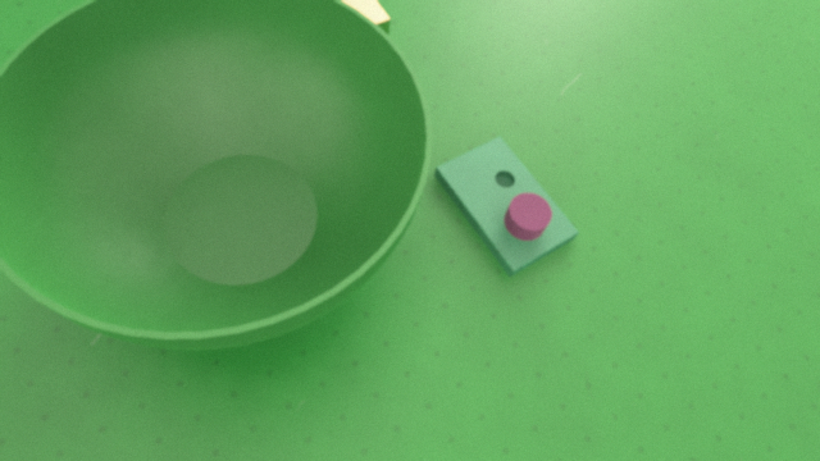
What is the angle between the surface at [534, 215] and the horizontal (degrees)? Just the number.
0
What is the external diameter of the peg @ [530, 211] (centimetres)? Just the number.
2
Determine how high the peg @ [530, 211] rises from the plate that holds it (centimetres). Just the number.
1
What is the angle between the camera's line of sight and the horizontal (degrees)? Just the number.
62
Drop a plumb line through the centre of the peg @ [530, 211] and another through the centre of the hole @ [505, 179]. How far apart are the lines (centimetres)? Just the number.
3
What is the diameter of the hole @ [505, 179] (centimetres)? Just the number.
1
